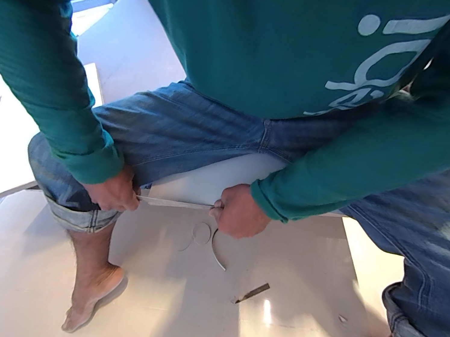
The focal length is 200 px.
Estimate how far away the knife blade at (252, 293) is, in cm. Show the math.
Opposite edges: (234, 302), (269, 285)
Real size ≈ 11.7 cm
Apparent size = sqrt((269 - 234)^2 + (302 - 285)^2) = 39 px
Depth = focal length * real size / apparent size = 200 * 11.7 / 39 = 60.0 cm
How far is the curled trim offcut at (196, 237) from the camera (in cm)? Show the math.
Opposite edges: (201, 221), (181, 252)
Real size ≈ 12.7 cm
Apparent size = sqrt((201 - 181)^2 + (252 - 221)^2) = 37 px
Depth = focal length * real size / apparent size = 200 * 12.7 / 37 = 68.6 cm
